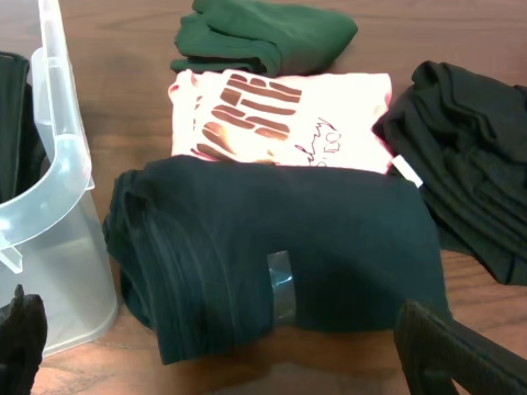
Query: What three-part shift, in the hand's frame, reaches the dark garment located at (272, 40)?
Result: right by 44 millimeters, up by 67 millimeters, forward by 266 millimeters
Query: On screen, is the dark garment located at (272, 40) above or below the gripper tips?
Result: above
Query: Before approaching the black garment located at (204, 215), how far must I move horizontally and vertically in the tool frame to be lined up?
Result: left by 10 millimeters, down by 29 millimeters
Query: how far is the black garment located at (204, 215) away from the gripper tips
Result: 123 millimeters
